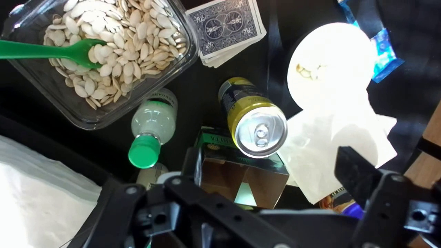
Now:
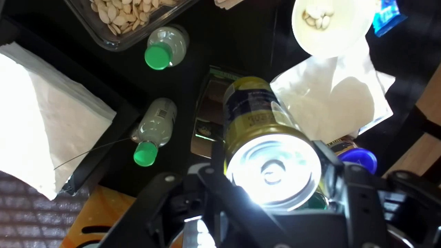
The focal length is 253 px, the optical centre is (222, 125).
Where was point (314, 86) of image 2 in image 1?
[313, 136]
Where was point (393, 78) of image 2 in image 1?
[394, 120]
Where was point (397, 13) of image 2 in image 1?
[394, 58]
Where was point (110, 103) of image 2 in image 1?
[93, 178]
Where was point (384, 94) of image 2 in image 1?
[386, 136]
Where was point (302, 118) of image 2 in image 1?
[304, 168]
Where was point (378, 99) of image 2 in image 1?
[380, 142]
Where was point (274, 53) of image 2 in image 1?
hidden
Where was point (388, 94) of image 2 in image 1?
[391, 136]
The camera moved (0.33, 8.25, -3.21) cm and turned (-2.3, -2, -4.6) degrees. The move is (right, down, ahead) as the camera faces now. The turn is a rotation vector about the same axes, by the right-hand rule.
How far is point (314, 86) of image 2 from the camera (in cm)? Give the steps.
In image 1: (313, 136)
Lens distortion: small
Without the rotation = (313, 136) rotated by (2.3, 2, 4.6) degrees = (322, 134)
Parallax in y = 134 - 86 = 48 px
Pixels from centre = 134 - 125 = 9 px
Depth = (focal length × move down - pixels from centre × move ahead) / parallax = (253 × 8.25 - 9 × (-3.21)) / 48 = (2087.25 - (-28.89)) / 48 = 2116.14 / 48 = 44.1 cm
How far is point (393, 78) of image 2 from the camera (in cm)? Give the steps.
In image 1: (394, 120)
Lens distortion: small
Without the rotation = (394, 120) rotated by (2.3, 2, 4.6) degrees = (408, 124)
Parallax in y = 124 - 78 = 46 px
Pixels from centre = 124 - 125 = -1 px
Depth = (focal length × move down - pixels from centre × move ahead) / parallax = (253 × 8.25 - (-1) × (-3.21)) / 46 = (2087.25 - 3.21) / 46 = 2084.04 / 46 = 45.3 cm
